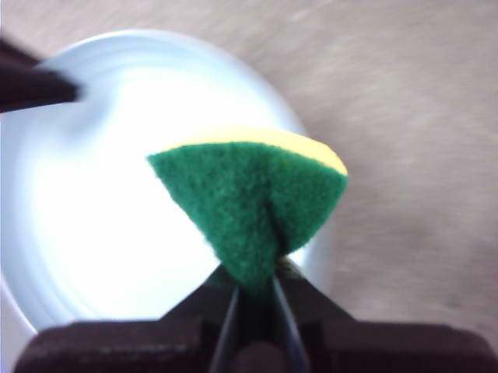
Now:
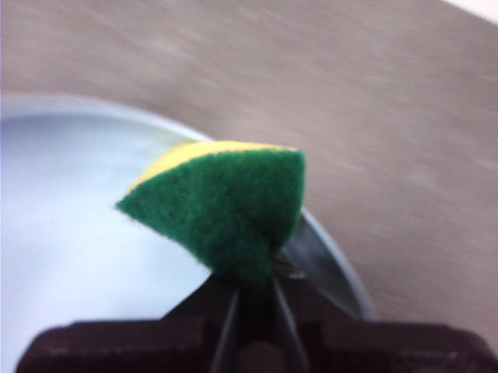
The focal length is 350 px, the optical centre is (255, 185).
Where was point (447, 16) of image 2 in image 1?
out of view
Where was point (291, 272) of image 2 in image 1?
on the gripper
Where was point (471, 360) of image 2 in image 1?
on the gripper
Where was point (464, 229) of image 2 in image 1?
out of view
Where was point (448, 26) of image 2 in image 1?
out of view
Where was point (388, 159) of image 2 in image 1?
out of view
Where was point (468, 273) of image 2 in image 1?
out of view
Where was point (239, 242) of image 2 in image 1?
moved
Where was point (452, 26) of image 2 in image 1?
out of view
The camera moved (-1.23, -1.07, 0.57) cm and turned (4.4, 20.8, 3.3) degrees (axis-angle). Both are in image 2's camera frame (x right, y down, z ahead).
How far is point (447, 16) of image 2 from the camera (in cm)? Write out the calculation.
Same point in image 1: out of view, so can't triangulate
Depth ≈ 51.0 cm
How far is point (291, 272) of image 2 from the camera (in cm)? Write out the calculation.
Same point in image 1: it moves with the camera, so can't triangulate
Depth ≈ 11.2 cm
